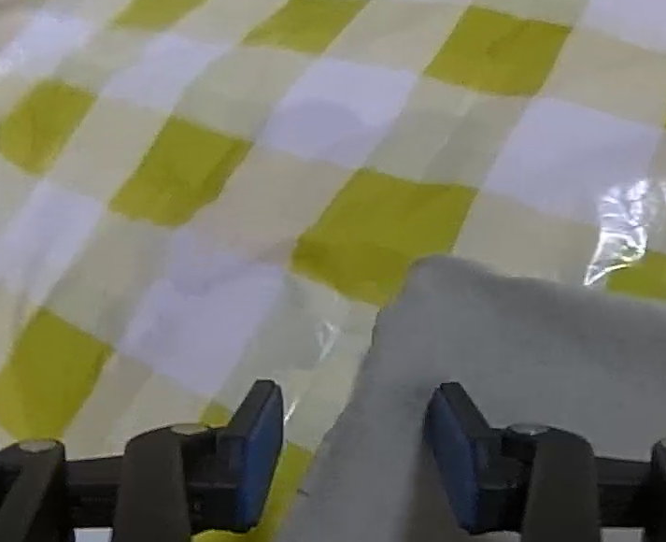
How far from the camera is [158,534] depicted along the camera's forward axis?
0.069 meters

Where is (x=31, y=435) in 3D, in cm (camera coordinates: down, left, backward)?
(7.1, 12.9, -27.3)

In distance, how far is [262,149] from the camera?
1.027 ft

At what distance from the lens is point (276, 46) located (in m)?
0.356

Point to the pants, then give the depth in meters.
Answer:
[644, 420], 0.146 meters

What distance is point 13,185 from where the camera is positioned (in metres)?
0.354

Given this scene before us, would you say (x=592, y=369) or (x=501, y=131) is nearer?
(x=592, y=369)

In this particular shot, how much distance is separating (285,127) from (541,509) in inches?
10.38

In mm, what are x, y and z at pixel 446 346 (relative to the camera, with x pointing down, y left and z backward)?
(18, -26, -160)

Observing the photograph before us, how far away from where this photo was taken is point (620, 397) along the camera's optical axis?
0.149 meters

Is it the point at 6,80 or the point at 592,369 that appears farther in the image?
the point at 6,80

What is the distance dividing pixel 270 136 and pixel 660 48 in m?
0.188

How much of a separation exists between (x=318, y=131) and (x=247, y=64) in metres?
0.073

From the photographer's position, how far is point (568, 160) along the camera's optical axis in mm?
260

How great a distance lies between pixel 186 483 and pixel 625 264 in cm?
18.8

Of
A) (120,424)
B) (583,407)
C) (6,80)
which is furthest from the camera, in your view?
(6,80)

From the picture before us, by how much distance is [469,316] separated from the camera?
0.533 feet

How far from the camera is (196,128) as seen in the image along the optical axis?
33.4 cm
